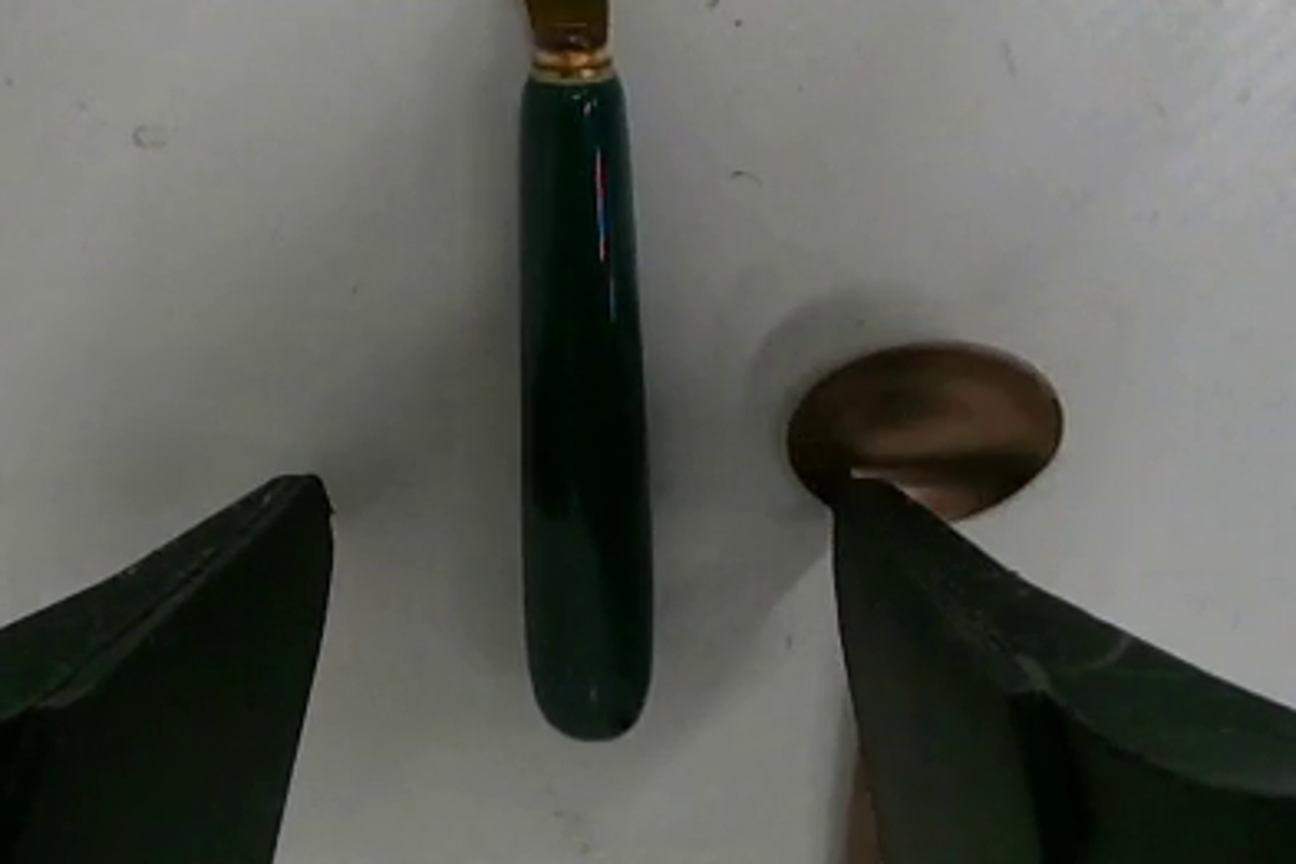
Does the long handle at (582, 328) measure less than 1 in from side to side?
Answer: Yes.
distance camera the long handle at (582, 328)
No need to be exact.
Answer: 5 in.
